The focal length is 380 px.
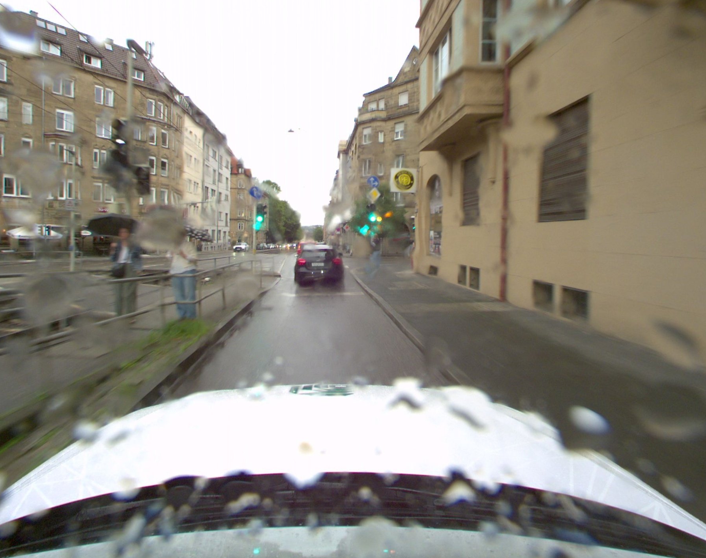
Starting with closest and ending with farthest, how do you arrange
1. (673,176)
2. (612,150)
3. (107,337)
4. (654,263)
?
(673,176)
(654,263)
(612,150)
(107,337)

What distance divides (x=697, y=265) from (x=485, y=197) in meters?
5.71

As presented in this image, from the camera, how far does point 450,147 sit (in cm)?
1212

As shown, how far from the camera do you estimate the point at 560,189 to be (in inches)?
282

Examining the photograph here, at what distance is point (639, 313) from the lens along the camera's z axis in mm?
5554

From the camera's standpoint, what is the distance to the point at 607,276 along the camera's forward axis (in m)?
6.10

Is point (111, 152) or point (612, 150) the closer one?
point (612, 150)

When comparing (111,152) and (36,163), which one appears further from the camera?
(36,163)

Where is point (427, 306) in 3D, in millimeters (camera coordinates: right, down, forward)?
(1557, 531, 8523)

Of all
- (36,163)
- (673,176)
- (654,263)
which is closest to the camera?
(673,176)

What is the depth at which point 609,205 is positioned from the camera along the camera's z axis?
5.94m

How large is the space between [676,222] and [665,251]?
0.37m

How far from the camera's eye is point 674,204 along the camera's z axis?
16.2 ft

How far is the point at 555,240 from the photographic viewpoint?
23.9 ft

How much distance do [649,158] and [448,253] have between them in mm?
7741

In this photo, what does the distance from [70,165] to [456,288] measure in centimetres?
3958

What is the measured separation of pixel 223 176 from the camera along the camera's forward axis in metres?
69.3

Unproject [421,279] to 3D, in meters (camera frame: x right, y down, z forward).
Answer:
(2.28, -0.03, 13.60)

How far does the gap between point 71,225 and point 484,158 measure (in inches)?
1592

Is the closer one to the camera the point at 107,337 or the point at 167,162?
the point at 107,337

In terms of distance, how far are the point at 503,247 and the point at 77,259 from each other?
122ft

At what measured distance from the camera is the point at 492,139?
30.8 ft

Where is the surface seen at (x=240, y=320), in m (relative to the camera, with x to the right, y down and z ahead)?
(-2.24, 0.78, 7.47)
